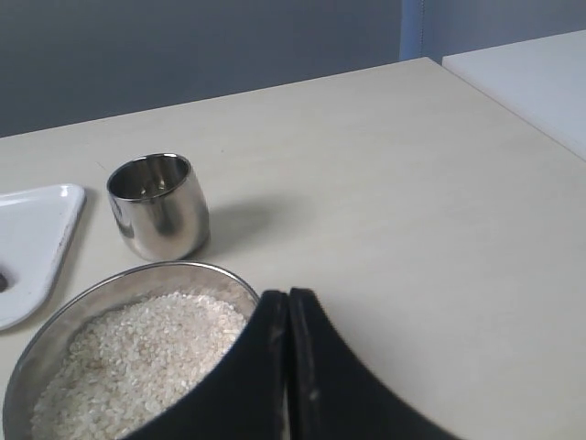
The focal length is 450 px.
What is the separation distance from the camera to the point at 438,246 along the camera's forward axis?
373 mm

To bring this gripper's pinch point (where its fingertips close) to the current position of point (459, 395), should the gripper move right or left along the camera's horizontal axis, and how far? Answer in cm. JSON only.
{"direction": "right", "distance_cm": 10.0}

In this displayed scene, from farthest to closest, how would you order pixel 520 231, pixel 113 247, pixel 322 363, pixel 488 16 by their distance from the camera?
pixel 488 16 > pixel 113 247 > pixel 520 231 > pixel 322 363

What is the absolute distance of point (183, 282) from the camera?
299 millimetres

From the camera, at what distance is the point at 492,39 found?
29.34 inches

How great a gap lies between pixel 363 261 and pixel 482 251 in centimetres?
9.5

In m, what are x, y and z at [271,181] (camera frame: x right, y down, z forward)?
(-0.021, -0.020, 0.473)

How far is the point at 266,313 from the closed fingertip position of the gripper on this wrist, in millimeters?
22

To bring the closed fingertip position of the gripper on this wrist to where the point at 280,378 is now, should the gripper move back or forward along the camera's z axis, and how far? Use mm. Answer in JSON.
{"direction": "back", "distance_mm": 43}

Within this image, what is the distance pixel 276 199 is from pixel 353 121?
0.175 metres

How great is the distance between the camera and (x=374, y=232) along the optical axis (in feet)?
1.292

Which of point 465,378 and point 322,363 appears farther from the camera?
point 465,378

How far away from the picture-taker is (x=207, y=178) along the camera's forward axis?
1.613 ft

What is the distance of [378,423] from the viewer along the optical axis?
63 millimetres

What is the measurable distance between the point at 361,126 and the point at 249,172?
0.505 ft

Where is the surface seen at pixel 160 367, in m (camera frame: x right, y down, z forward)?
(-0.078, 0.099, 0.272)

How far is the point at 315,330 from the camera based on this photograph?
9.3 centimetres

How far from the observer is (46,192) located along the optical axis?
1.606ft

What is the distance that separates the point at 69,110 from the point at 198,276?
51.8 centimetres

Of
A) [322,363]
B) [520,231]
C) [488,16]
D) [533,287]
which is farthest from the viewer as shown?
[488,16]

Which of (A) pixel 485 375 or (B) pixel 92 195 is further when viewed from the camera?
(B) pixel 92 195

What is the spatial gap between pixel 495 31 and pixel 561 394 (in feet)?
2.075

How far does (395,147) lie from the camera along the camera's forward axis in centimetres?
50.2

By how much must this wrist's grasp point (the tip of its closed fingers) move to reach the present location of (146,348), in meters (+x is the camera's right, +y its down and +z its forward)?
(-0.089, 0.059, 0.159)

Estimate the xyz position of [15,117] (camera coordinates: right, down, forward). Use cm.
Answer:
(-41.0, -12.3, 67.5)

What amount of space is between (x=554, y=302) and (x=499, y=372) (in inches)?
2.97

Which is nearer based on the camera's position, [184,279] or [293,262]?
[184,279]
